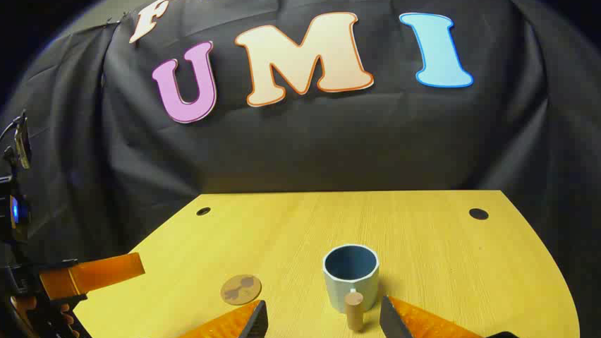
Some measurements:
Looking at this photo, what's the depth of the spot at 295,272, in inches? ~14.4 in
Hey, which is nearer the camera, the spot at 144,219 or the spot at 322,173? The spot at 322,173
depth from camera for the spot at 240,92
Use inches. ~28.6 in
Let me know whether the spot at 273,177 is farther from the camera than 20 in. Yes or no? Yes
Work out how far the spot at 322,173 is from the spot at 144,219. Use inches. ~43.7 in
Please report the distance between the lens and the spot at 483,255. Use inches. ~11.4 in
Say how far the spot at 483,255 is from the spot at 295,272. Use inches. ~14.4 in
